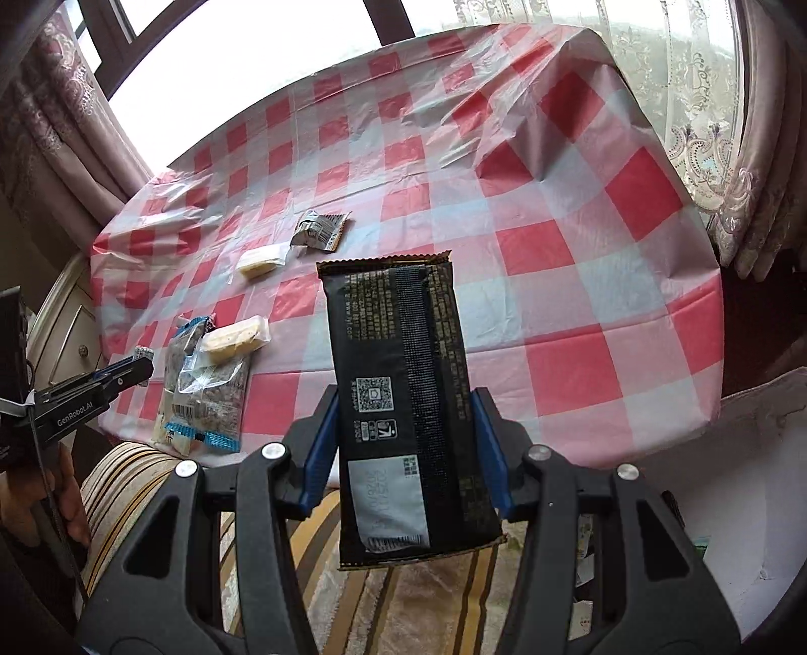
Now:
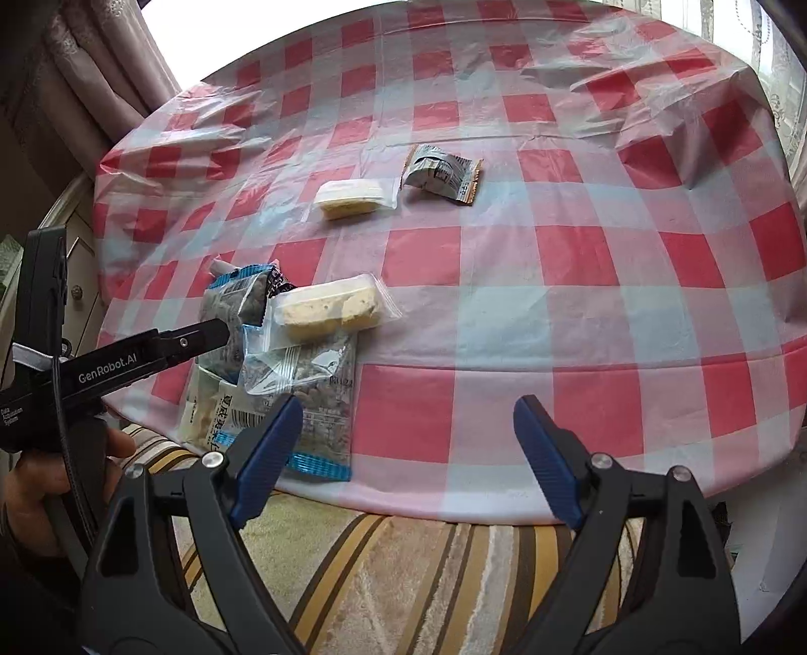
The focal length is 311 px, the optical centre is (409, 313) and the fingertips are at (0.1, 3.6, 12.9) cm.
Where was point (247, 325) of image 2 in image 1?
[188, 356]
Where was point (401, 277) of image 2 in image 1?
[280, 314]
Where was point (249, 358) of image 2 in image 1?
[183, 373]
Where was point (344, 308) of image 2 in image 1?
[238, 338]
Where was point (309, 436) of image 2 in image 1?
[212, 419]
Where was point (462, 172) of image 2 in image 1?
[332, 227]
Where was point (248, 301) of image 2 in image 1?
[191, 341]
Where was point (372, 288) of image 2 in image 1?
[258, 324]
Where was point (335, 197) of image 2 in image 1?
[246, 263]
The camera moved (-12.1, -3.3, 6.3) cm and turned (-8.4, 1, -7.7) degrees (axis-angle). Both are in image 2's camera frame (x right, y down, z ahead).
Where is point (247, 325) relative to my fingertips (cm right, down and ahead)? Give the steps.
Match in image 1: (188, 356)
Lens distortion: too large to triangulate
Depth ≈ 19.1 cm
Right of the camera ≈ -10.9 cm
Down from the camera ≈ 0.8 cm
From the fingertips = (right, down, depth) - fingertips = (-10.9, 0.8, 19.1) - (0.1, 3.6, 12.9) = (-11.0, -2.8, 6.2) cm
Between the fingers? no
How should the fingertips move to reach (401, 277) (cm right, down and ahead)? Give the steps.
Match in image 1: (280, 314)
Lens distortion: too large to triangulate
Depth ≈ 21.6 cm
Right of the camera = (x - centre x) * depth / focal length = (401 - 409) * 21.6 / 311 = -0.6 cm
Down from the camera = (y - centre y) * depth / focal length = (277 - 313) * 21.6 / 311 = -2.5 cm
From the fingertips = (right, down, depth) - fingertips = (-0.6, -2.5, 21.6) - (0.1, 3.6, 12.9) = (-0.7, -6.1, 8.7) cm
Between the fingers? no
